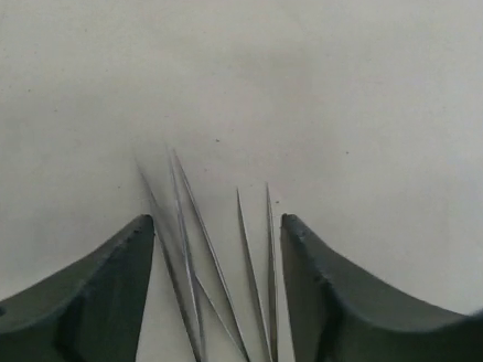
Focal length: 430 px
gripper pushed 1.7 inches where it points... still short of the cloth @ (323, 48)?
A. Yes B. No
A. Yes
How far forward until the jaws are level with the tweezers @ (221, 277)?
0.5 inches
In the left-right direction, how far is the cloth @ (323, 48) from the fingers?
A. 2.0 inches to the left B. 2.0 inches to the right
B. 2.0 inches to the right
